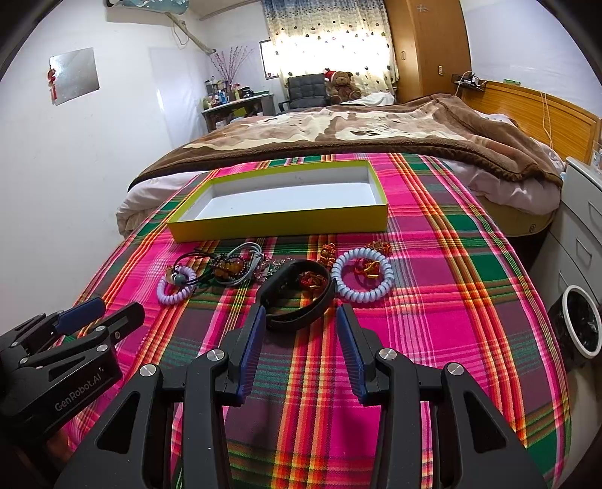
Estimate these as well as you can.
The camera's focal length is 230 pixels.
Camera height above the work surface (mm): 152
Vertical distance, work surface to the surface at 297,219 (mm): 21
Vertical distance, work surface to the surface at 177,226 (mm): 26
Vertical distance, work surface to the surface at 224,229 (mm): 16
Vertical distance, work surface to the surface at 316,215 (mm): 26
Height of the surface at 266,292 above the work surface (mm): 15
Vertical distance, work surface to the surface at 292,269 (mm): 17
